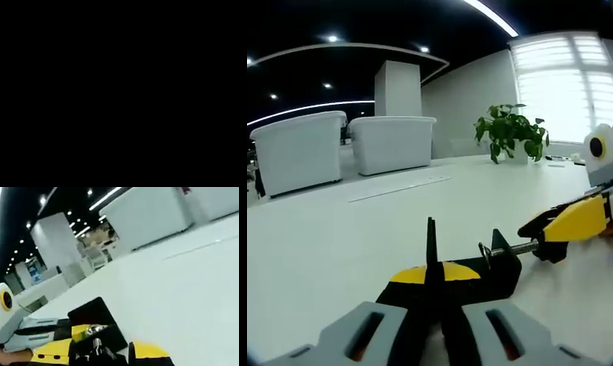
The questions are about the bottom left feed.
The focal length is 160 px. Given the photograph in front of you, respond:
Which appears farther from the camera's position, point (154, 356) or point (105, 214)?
point (105, 214)

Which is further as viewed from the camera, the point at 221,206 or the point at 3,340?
the point at 221,206

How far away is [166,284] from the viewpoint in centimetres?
27.2

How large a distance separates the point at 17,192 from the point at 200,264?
3.712m

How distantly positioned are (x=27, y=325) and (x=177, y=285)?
23.9cm

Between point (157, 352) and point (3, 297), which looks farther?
point (3, 297)

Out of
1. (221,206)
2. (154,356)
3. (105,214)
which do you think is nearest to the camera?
(154,356)

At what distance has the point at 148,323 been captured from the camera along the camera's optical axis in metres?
0.192

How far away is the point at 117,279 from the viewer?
46.7cm

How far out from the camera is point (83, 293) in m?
0.485

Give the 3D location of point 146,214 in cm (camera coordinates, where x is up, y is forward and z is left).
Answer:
(28.8, 69.2, -13.2)

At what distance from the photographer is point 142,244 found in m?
0.819

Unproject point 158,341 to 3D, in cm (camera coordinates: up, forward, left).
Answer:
(-6.8, 15.1, -4.2)

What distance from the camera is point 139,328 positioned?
190 millimetres

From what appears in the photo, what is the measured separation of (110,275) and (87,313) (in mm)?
370

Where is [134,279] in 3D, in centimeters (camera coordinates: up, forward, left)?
(-0.7, 39.3, -3.6)

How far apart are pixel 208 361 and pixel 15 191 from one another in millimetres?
3754

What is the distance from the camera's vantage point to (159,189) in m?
0.581

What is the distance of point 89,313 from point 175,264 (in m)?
0.228

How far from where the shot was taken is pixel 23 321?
0.198 meters

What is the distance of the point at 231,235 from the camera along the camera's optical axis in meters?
0.306

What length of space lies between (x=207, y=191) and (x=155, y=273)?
1.442 feet

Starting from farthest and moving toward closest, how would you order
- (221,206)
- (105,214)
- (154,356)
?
(105,214) > (221,206) > (154,356)
